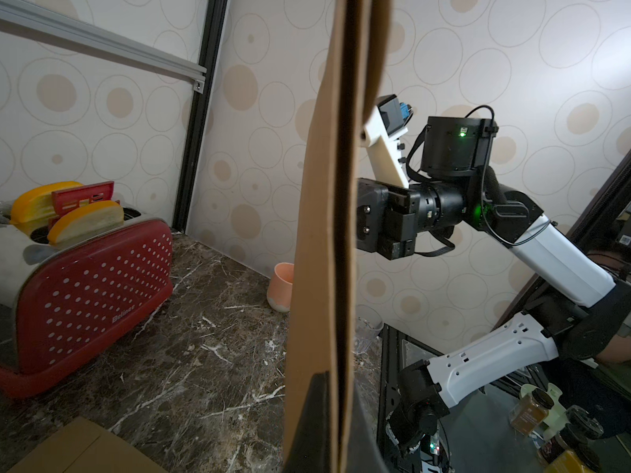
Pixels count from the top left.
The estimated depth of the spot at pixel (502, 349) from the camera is 0.421 m.
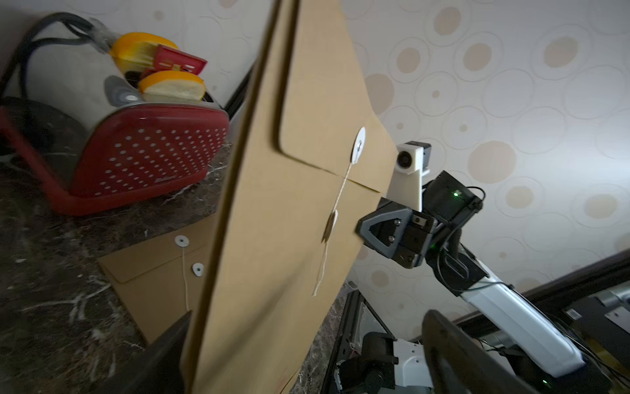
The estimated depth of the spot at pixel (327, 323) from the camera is 0.582 m.
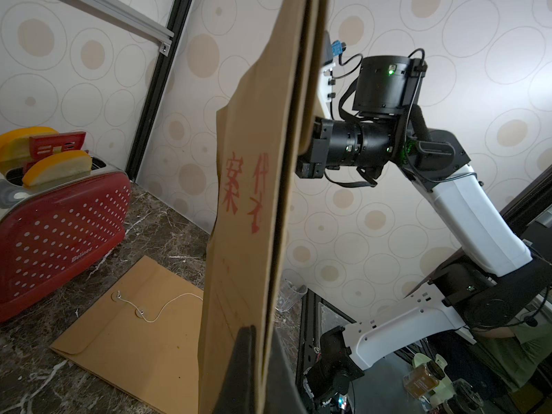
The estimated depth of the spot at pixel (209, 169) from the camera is 0.765 m.
